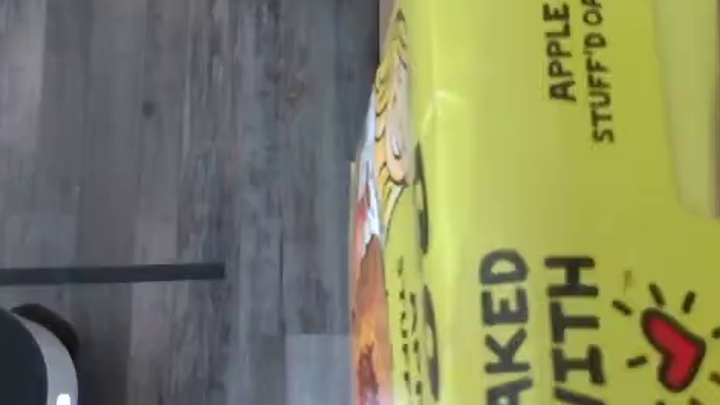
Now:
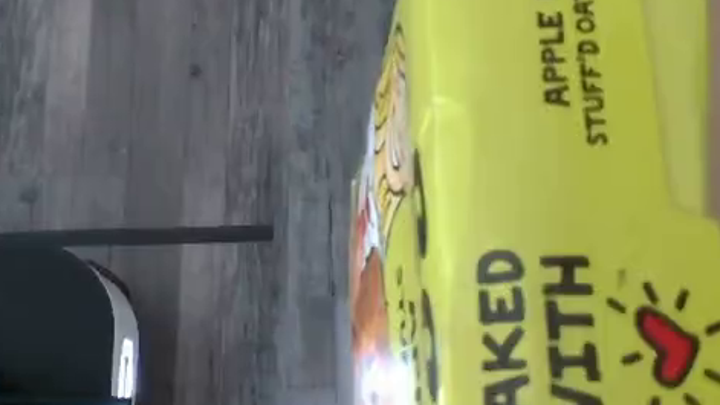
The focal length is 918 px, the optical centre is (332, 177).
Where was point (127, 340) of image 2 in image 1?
[63, 394]
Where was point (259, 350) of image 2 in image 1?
[208, 389]
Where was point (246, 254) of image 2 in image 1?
[197, 292]
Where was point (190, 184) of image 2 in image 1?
[142, 221]
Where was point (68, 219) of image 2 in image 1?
[18, 257]
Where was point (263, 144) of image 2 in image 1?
[215, 181]
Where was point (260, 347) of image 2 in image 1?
[210, 386]
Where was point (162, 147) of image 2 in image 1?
[114, 184]
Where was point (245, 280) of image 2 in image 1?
[195, 318]
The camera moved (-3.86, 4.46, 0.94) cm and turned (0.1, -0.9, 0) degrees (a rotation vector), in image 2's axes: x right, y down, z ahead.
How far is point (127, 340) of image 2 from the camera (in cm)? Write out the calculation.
Same point in image 1: (63, 394)
Lens distortion: small
Without the rotation = (63, 394) rotated by (-0.1, 0.9, 0) degrees = (78, 395)
Shift in y = 395 - 340 = 55 px
Pixels from centre = 395 - 177 = 218 px
Depth = (focal length * move down - pixels from centre * move ahead) / shift = (918 * 4.46 - 218 * 0.94) / 55 = (4094.28 - 204.92) / 55 = 3889.36 / 55 = 70.7 cm
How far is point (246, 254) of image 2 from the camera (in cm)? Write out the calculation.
Same point in image 1: (197, 292)
Lens distortion: small
Without the rotation = (197, 292) rotated by (-0.1, 0.9, 0) degrees = (212, 293)
Shift in y = 293 - 254 = 39 px
Pixels from centre = 293 - 177 = 116 px
Depth = (focal length * move down - pixels from centre * move ahead) / shift = (918 * 4.46 - 116 * 0.94) / 39 = (4094.28 - 109.04) / 39 = 3985.24 / 39 = 102.2 cm
